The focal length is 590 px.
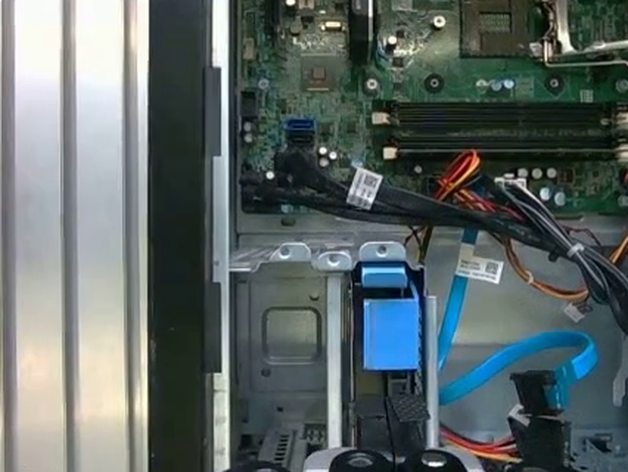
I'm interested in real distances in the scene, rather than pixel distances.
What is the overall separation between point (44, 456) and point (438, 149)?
1.031 feet

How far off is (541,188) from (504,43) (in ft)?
0.30

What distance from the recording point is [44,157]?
15.03 inches

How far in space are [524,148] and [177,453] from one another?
25.1cm

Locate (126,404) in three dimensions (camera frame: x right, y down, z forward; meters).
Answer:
(-0.119, 0.107, 0.387)

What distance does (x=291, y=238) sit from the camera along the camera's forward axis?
1.204 ft

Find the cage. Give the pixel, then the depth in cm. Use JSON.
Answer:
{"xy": [279, 337], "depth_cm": 37.6}

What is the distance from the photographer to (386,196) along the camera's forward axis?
28.4 centimetres

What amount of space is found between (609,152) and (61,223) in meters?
0.34

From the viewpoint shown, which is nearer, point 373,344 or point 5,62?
point 373,344

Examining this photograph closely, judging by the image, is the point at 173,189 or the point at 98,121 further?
the point at 98,121

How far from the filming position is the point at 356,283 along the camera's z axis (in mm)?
223

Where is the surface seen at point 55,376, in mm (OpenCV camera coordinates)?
(-164, 89, 388)

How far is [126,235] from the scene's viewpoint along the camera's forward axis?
0.38 m

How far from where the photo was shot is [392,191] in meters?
0.28

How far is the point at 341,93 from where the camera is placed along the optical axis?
0.35 m

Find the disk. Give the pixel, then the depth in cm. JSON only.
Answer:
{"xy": [391, 322], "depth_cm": 21.9}

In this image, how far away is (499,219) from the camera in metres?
0.30

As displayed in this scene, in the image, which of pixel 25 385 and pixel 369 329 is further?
pixel 25 385
